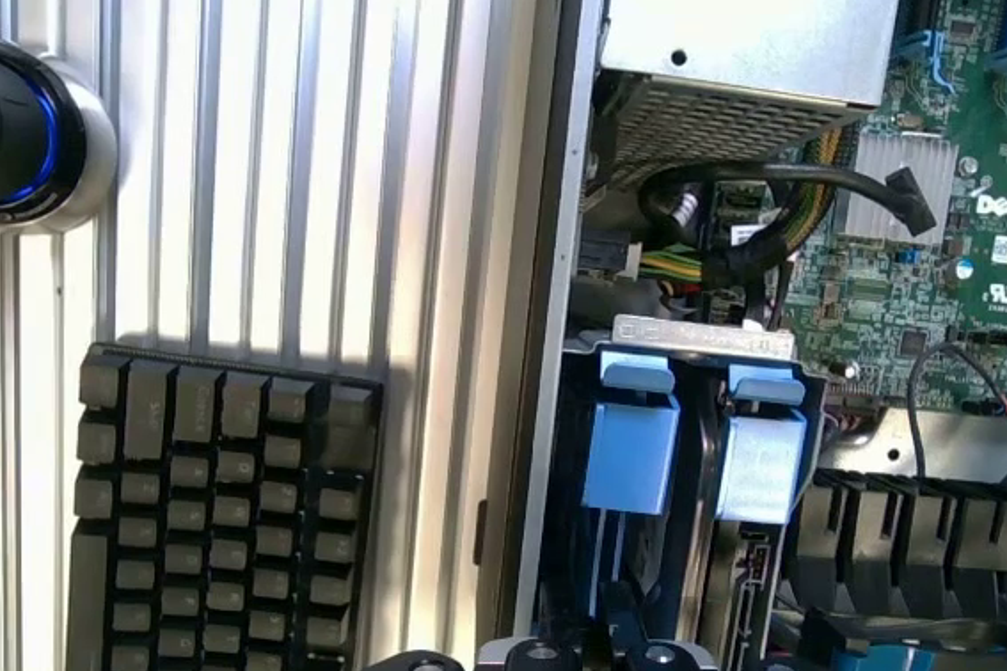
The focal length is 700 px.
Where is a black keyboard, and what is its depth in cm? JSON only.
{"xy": [226, 480], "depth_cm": 28.2}
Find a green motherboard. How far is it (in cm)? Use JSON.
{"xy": [1004, 290], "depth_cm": 30.5}
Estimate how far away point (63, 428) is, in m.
0.31
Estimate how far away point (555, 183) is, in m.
0.14
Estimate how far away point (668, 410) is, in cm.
16.4
